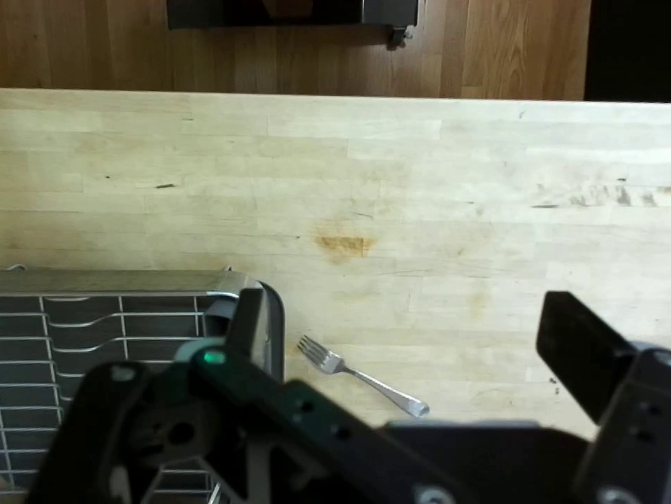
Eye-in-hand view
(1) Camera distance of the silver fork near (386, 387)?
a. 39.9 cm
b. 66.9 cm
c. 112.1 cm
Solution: b
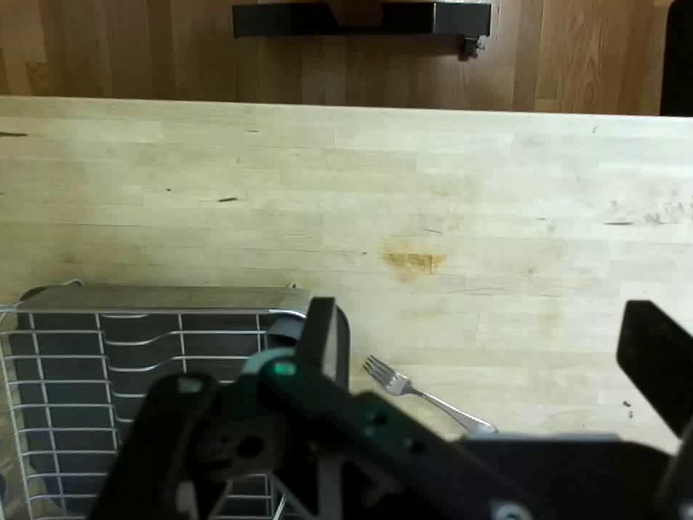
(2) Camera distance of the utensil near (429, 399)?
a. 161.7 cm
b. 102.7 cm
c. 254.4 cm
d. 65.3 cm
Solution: d
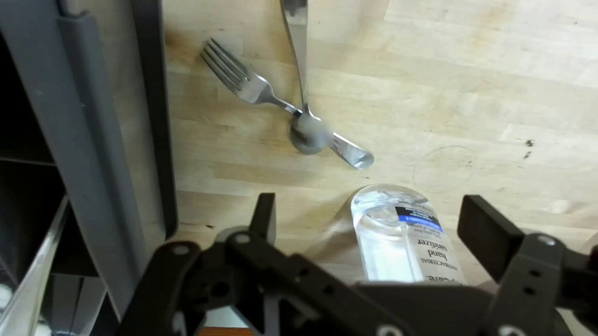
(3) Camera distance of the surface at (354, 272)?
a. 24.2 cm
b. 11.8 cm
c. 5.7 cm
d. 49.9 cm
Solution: d
